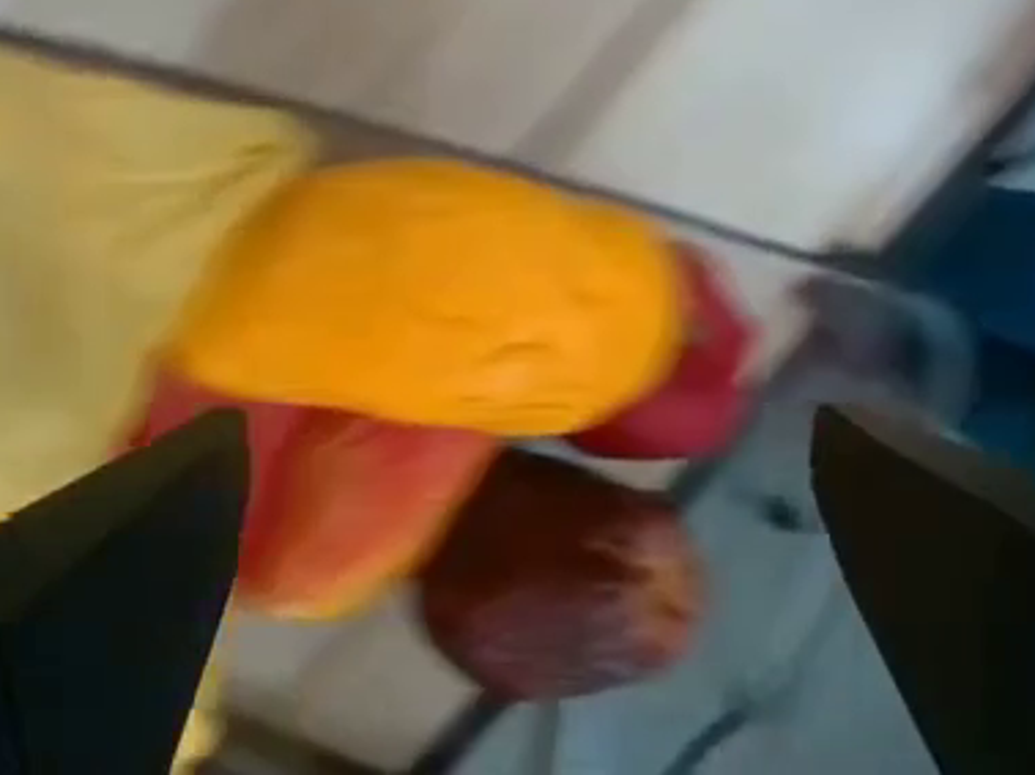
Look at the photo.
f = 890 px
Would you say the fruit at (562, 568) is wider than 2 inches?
Yes
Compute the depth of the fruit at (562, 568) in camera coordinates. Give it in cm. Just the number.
23.1
